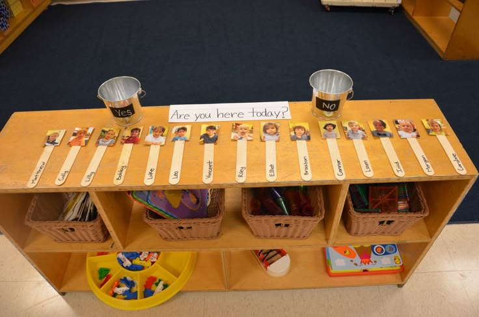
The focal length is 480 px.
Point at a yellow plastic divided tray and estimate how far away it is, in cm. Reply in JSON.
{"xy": [158, 269], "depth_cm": 149.9}
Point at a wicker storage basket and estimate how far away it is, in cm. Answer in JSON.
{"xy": [386, 217], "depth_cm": 122.2}
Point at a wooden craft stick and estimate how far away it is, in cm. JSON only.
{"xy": [176, 162], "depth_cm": 116.5}
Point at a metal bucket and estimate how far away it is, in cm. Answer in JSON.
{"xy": [330, 92], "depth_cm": 127.8}
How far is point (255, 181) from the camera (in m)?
1.12
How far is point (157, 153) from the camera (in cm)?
118.7
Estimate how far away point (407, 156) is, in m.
1.15
